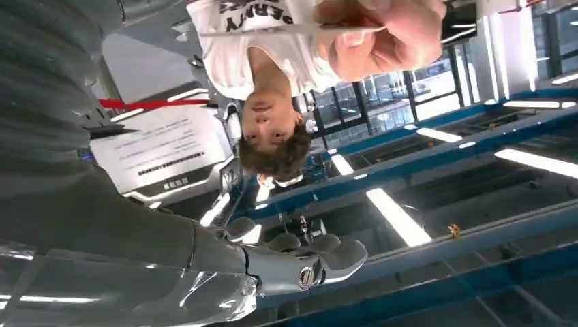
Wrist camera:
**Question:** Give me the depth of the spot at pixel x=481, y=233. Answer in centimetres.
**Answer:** The estimated depth of the spot at pixel x=481, y=233 from the camera is 228.1 cm.

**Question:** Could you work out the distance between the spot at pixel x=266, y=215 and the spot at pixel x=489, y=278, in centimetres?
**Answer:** From the spot at pixel x=266, y=215 to the spot at pixel x=489, y=278 it is 269.0 cm.

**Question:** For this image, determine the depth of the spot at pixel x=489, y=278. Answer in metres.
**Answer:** The distance between the lens and the spot at pixel x=489, y=278 is 2.082 m.

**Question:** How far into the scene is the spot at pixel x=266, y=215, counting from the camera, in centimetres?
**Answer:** The distance between the lens and the spot at pixel x=266, y=215 is 411.9 cm.

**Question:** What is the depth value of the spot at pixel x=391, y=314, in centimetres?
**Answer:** From the lens, the spot at pixel x=391, y=314 is about 211.3 cm away.

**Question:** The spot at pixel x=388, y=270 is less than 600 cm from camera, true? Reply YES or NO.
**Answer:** YES

